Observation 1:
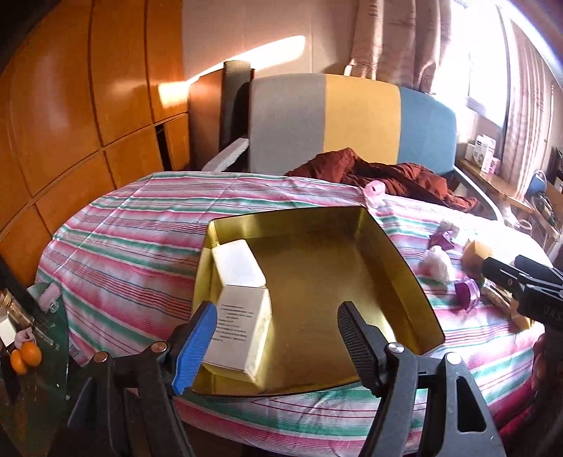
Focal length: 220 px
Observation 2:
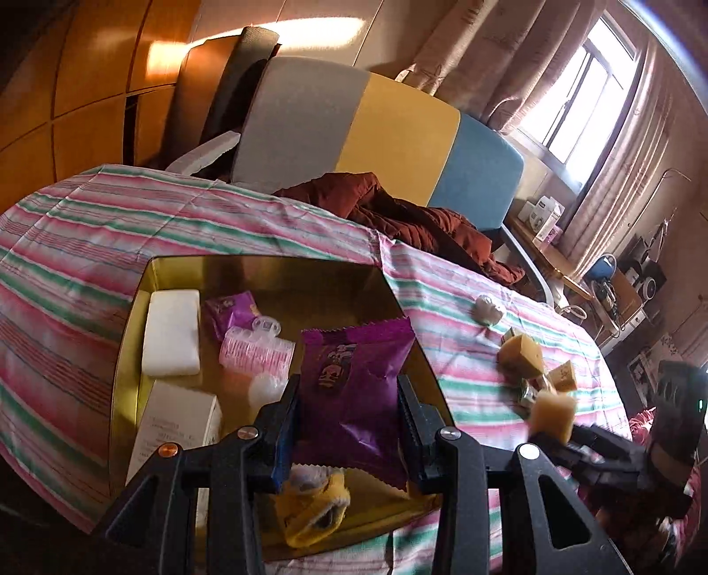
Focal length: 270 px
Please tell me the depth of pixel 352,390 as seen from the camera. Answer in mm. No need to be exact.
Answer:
The camera sees pixel 352,390 at a depth of 91 mm.
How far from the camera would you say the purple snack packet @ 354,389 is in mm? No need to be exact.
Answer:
From the look of it, the purple snack packet @ 354,389 is 91 mm from the camera.
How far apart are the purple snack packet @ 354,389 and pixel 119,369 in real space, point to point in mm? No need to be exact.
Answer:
From the purple snack packet @ 354,389 to pixel 119,369 it is 191 mm.
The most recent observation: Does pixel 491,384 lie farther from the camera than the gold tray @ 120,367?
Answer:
Yes.
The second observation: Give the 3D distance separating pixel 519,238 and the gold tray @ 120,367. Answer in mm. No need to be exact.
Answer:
A straight line from pixel 519,238 to the gold tray @ 120,367 would be 1522 mm long.
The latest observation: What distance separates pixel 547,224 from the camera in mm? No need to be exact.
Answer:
From the look of it, pixel 547,224 is 1102 mm from the camera.
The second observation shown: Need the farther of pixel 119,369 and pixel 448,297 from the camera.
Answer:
As for pixel 119,369 and pixel 448,297, the farther away is pixel 448,297.
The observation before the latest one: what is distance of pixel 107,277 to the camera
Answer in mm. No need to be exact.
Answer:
Seen from the camera, pixel 107,277 lies at a depth of 320 mm.
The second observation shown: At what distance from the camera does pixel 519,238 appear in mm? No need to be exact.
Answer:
Relative to the camera, pixel 519,238 sits at a depth of 1165 mm.
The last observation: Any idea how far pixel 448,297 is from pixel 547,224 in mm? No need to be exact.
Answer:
The real-world distance between pixel 448,297 and pixel 547,224 is approximately 1171 mm.
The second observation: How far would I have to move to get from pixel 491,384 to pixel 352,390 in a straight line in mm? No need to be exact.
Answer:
Between pixel 491,384 and pixel 352,390, the distance is 341 mm.
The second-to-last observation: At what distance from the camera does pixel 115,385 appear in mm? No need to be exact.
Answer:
Measured from the camera, pixel 115,385 is 54 mm away.
